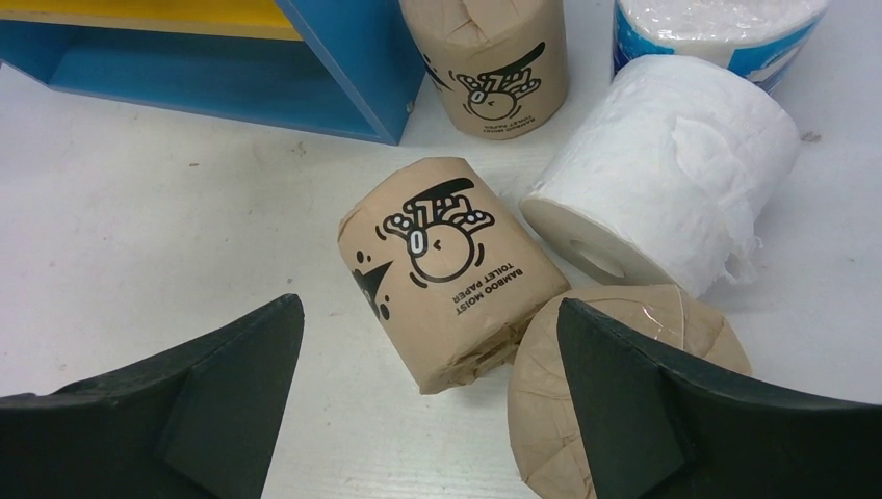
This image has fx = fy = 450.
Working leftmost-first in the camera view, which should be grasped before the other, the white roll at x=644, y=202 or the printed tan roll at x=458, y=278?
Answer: the printed tan roll
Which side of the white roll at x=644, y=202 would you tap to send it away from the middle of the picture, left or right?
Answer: left
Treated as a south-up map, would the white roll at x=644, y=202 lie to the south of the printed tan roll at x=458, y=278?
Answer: yes
